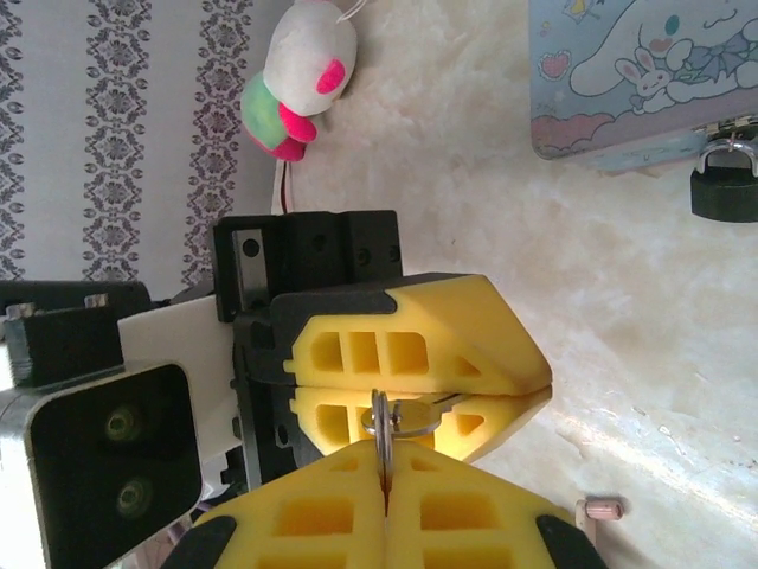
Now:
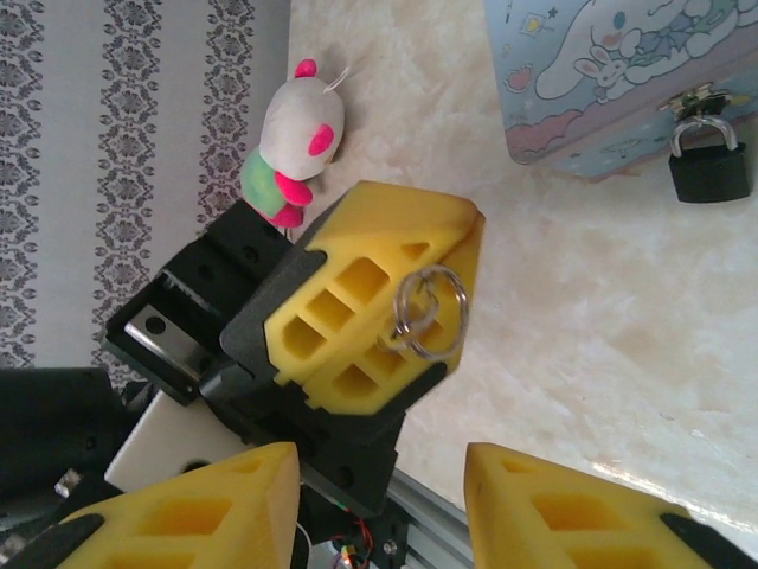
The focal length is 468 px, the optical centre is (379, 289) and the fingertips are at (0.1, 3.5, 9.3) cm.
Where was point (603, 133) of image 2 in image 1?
[632, 144]
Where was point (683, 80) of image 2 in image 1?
[725, 109]
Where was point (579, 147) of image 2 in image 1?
[604, 151]
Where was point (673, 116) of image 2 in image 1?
[705, 135]
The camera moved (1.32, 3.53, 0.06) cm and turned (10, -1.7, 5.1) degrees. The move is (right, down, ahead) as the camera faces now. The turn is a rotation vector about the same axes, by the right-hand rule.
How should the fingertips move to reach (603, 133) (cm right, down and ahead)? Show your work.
Match in image 1: (632, 144)
Lens distortion: small
Corrected for the turn = (632, 144) rotated by (-10, 1.7, -5.1) degrees = (629, 206)
Shift in y = 206 − 133 = 73 px
Pixels from centre = 206 − 289 = -83 px
Depth = (focal length × move down − pixels from centre × move ahead) / shift = (468 × 3.53 − (-83) × 0.06) / 73 = (1652.04 − (-4.98)) / 73 = 1657.02 / 73 = 22.7 cm
Right of the camera ≈ 11.0 cm
Down from the camera ≈ -7.6 cm
Offset = (right, down, depth) − fingertips = (11.0, -7.6, 22.7) − (0.1, 3.5, 9.3) = (10.9, -11.1, 13.4) cm
Between the fingers? no
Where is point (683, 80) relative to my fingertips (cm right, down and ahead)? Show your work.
Match in image 1: (725, 109)
Lens distortion: small
Corrected for the turn = (725, 109) rotated by (-10, 1.7, -5.1) degrees = (714, 166)
Shift in y = 166 − 80 = 86 px
Pixels from centre = 166 − 289 = -123 px
Depth = (focal length × move down − pixels from centre × move ahead) / shift = (468 × 3.53 − (-123) × 0.06) / 86 = (1652.04 − (-7.38)) / 86 = 1659.42 / 86 = 19.3 cm
Right of the camera ≈ 12.8 cm
Down from the camera ≈ -8.8 cm
Offset = (right, down, depth) − fingertips = (12.8, -8.8, 19.3) − (0.1, 3.5, 9.3) = (12.7, -12.3, 10.0) cm
Between the fingers? no
